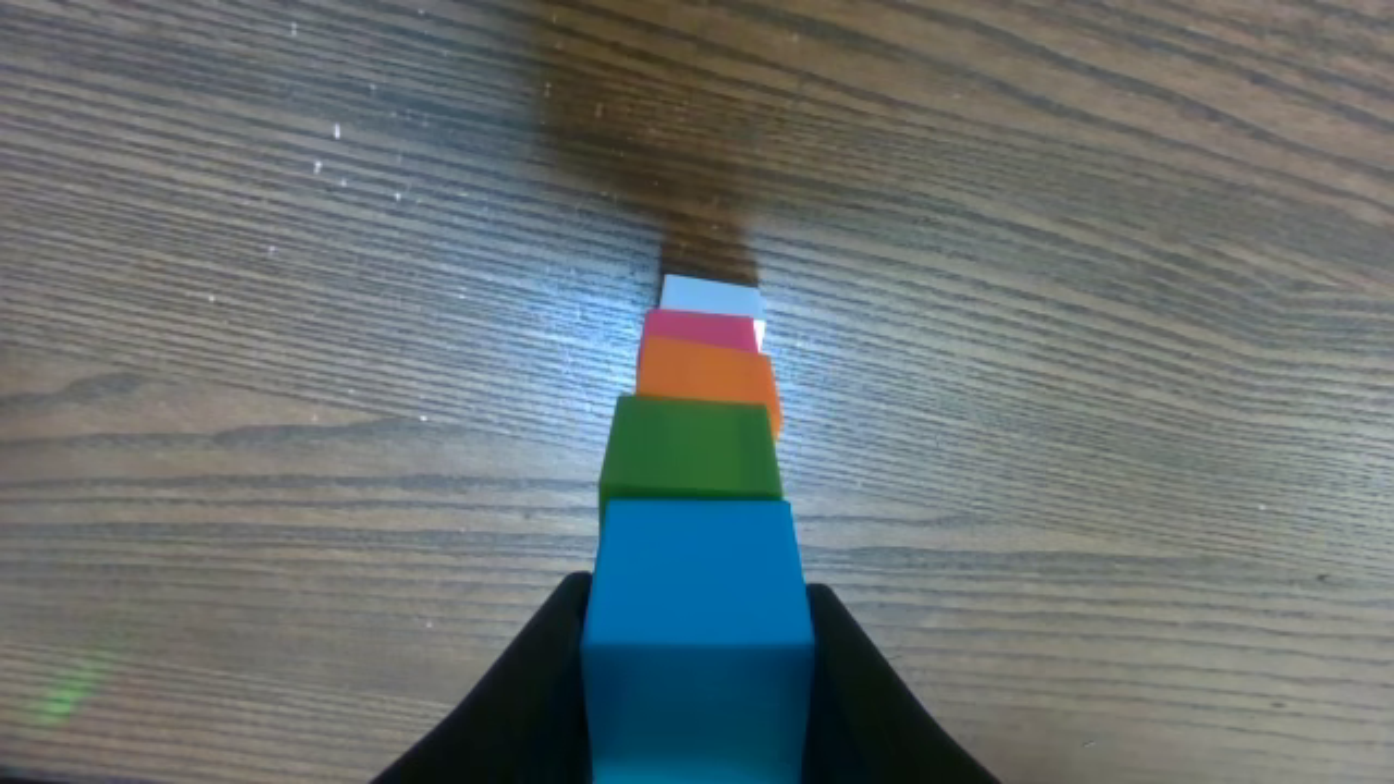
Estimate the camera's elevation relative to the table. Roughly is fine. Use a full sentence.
The lens's height over the table is 0.18 m.
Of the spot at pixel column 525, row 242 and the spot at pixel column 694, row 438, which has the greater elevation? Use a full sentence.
The one that's higher is the spot at pixel column 694, row 438.
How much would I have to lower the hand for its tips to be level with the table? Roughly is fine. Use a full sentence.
To bring its tips level with the table, the hand must descend 0.11 m.
